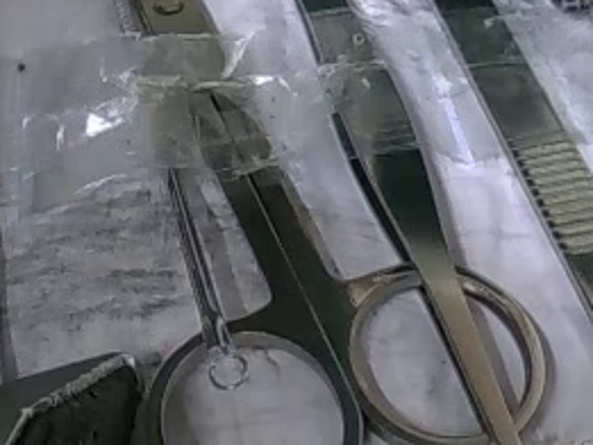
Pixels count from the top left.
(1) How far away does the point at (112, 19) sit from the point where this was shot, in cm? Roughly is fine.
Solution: 15 cm
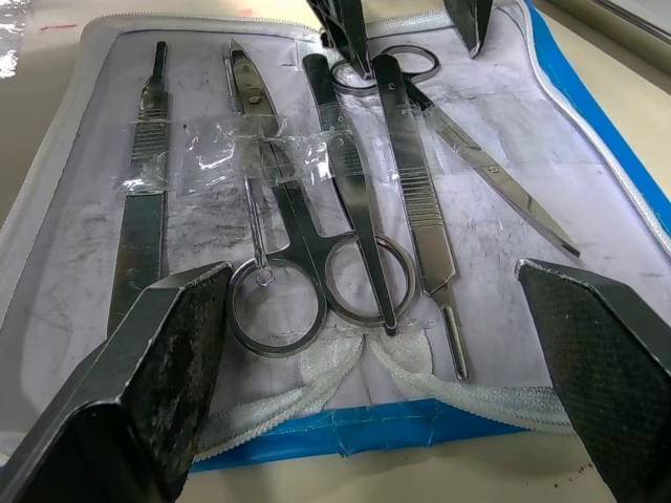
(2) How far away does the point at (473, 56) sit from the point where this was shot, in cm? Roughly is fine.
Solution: 15 cm
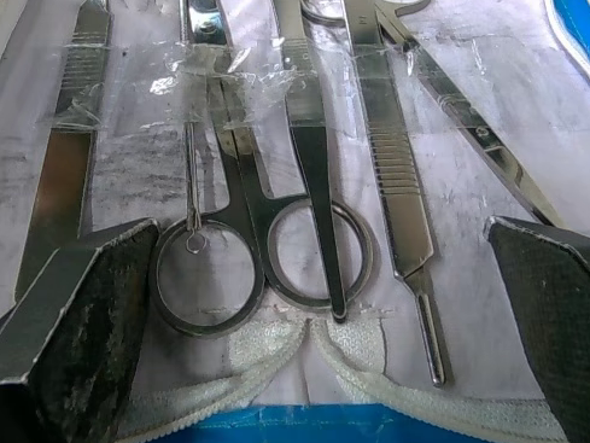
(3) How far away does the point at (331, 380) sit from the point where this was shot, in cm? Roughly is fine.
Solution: 8 cm
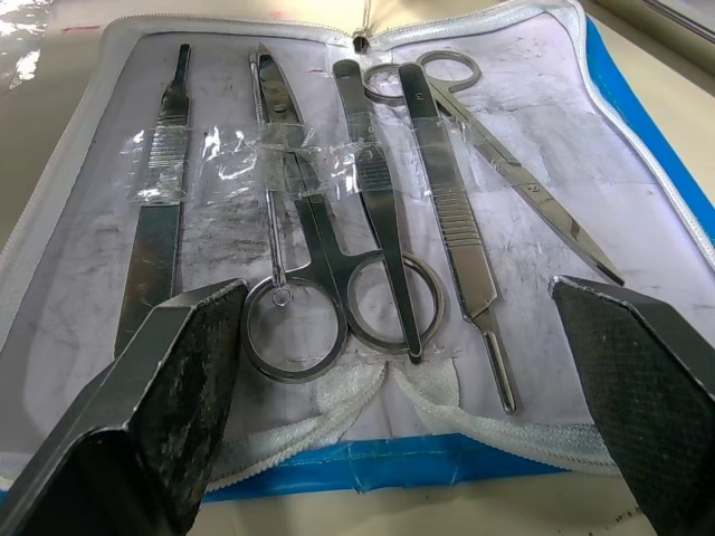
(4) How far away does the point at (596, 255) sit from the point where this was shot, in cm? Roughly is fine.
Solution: 10 cm
